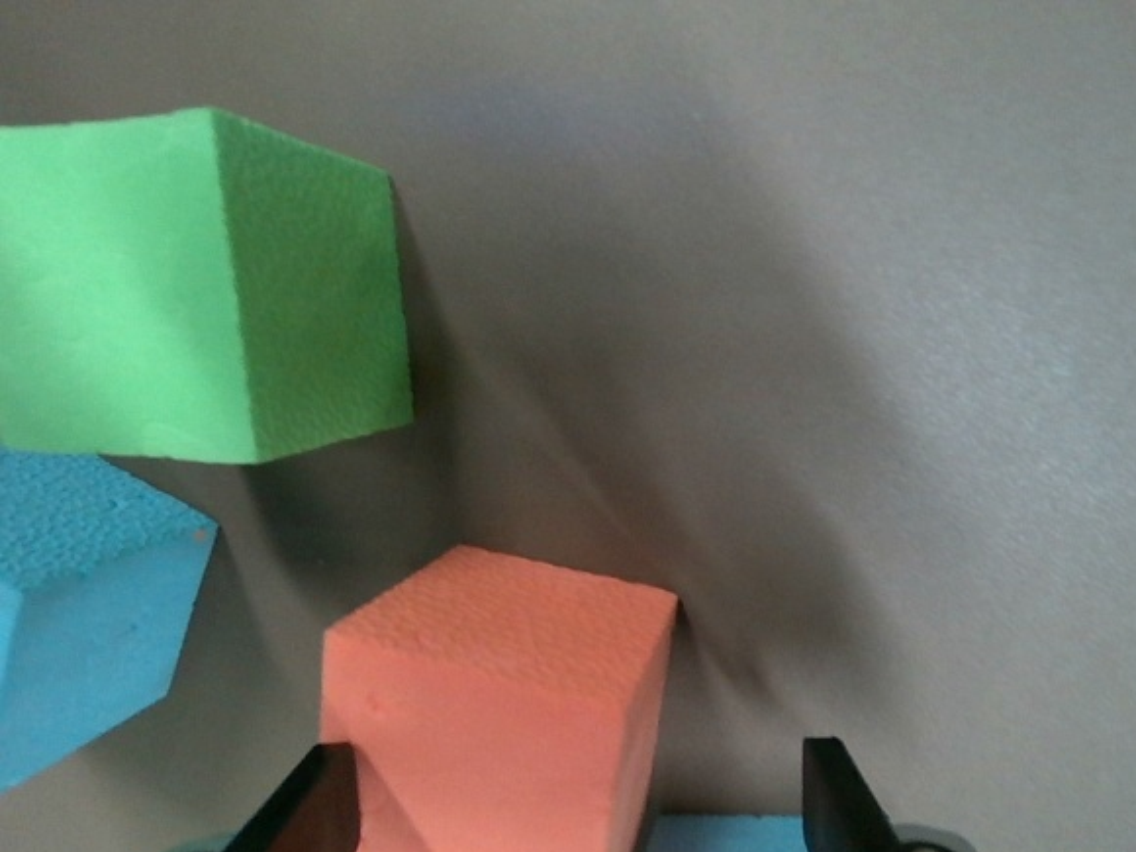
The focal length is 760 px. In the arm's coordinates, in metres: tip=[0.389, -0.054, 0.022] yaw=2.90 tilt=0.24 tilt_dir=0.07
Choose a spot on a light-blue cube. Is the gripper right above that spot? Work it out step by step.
Light-blue cube: at (102, 553)
Spot straight below the gripper: (581, 749)
Gap right in the image ≈ -0.114 m
Gap up in the image ≈ 0.039 m
Image right, in the arm's axes = (cos(yaw), sin(yaw)) = (cos(2.90), sin(2.90)) = (-0.971, 0.239)
Image up, in the arm's axes = (-sin(yaw), cos(yaw)) = (-0.239, -0.971)
Move = gap right × image right + gap up × image up = -0.114 × (-0.971, 0.239) + 0.039 × (-0.239, -0.971) = (0.101, -0.065) m
New position = tip + move = (0.389, -0.054) + (0.101, -0.065) = (0.490, -0.119) m
Length of the move = √(0.101² + (-0.065)²) = 0.120 m
Lined up (within 0.02 m)? 0.120 ≥ 0.02, so no
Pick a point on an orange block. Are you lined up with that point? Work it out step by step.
Orange block: at (494, 686)
Spot straight below the gripper: (581, 749)
Gap right in the image ≈ -0.007 m
Gap up in the image ≈ 0.028 m
Image right, in the arm's axes = (cos(yaw), sin(yaw)) = (cos(2.90), sin(2.90)) = (-0.971, 0.239)
Image up, in the arm's axes = (-sin(yaw), cos(yaw)) = (-0.239, -0.971)
Move = gap right × image right + gap up × image up = -0.007 × (-0.971, 0.239) + 0.028 × (-0.239, -0.971) = (0.000, -0.029) m
New position = tip + move = (0.389, -0.054) + (0.000, -0.029) = (0.389, -0.083) m
Length of the move = √(0.000² + (-0.029)²) = 0.029 m
Lined up (within 0.02 m)? 0.029 ≥ 0.02, so no
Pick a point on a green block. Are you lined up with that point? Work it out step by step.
Green block: at (202, 273)
Spot straight below the gripper: (581, 749)
Gap right in the image ≈ -0.056 m
Gap up in the image ≈ 0.099 m
Image right, in the arm's axes = (cos(yaw), sin(yaw)) = (cos(2.90), sin(2.90)) = (-0.971, 0.239)
Image up, in the arm's axes = (-sin(yaw), cos(yaw)) = (-0.239, -0.971)
Move = gap right × image right + gap up × image up = -0.056 × (-0.971, 0.239) + 0.099 × (-0.239, -0.971) = (0.031, -0.110) m
New position = tip + move = (0.389, -0.054) + (0.031, -0.110) = (0.420, -0.164) m
Length of the move = √(0.031² + (-0.110)²) = 0.114 m
Lined up (within 0.02 m)? 0.114 ≥ 0.02, so no
